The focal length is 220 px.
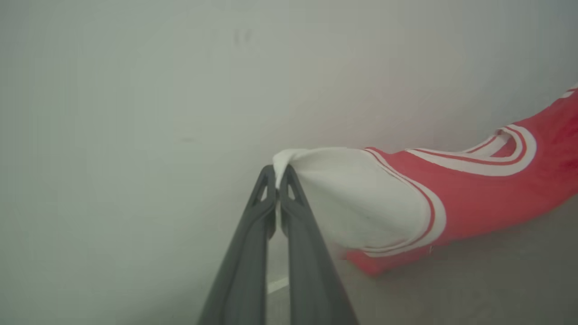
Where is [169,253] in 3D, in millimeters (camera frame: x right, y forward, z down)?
(-185, 342, 151)

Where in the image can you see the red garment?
(474,199)

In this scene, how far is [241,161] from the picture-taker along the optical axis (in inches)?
11.96

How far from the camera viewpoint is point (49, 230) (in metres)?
0.287

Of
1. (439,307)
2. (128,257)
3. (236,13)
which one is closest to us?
(439,307)

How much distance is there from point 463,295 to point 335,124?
0.755 feet

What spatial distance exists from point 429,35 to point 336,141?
0.186 m

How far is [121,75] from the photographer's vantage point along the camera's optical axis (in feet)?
0.769

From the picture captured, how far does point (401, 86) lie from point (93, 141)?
1.317ft

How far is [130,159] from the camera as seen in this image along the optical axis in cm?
27.2

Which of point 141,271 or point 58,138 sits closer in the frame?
point 58,138

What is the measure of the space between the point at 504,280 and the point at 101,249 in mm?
497

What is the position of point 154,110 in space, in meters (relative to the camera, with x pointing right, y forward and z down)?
(-0.156, 0.255, -0.054)

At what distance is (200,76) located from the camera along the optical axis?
0.824 feet

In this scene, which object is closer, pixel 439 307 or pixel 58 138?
pixel 439 307

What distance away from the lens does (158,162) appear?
281 mm

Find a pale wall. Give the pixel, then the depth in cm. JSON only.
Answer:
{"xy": [136, 90], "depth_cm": 24.3}

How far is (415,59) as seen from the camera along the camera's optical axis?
0.296 m

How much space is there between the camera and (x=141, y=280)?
0.355 m
